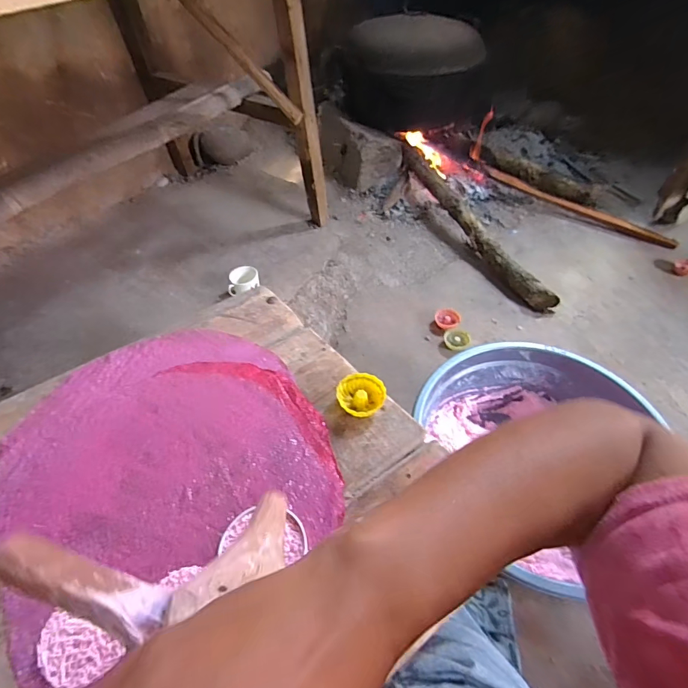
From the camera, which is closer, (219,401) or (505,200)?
(219,401)

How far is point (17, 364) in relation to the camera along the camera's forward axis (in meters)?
0.989

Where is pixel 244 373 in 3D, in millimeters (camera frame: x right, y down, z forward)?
(-139, 41, 569)

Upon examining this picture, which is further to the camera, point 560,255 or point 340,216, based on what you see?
point 340,216

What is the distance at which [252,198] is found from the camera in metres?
1.537

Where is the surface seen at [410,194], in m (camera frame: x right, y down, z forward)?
(0.246, -0.554, 1.508)

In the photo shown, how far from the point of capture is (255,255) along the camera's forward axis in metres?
1.279

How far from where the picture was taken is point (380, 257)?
1292 millimetres

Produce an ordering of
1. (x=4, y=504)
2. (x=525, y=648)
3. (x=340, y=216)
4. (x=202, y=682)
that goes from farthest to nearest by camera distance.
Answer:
(x=340, y=216), (x=525, y=648), (x=4, y=504), (x=202, y=682)

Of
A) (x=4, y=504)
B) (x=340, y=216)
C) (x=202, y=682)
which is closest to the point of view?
(x=202, y=682)

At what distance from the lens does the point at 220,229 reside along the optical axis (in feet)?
4.489

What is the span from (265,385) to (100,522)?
0.772 ft

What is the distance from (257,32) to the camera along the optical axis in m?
1.732

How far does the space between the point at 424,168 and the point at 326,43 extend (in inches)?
38.18

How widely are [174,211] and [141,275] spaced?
0.345m

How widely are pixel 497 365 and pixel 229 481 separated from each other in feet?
1.851

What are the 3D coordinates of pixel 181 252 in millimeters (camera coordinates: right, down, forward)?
(-513, -290, 1288)

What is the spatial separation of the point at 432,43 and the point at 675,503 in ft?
5.301

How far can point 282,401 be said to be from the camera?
0.537 metres

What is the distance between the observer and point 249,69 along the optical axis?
3.709 ft

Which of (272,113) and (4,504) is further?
(272,113)

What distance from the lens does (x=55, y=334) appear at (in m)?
1.049

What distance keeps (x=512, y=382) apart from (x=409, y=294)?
1.358 ft
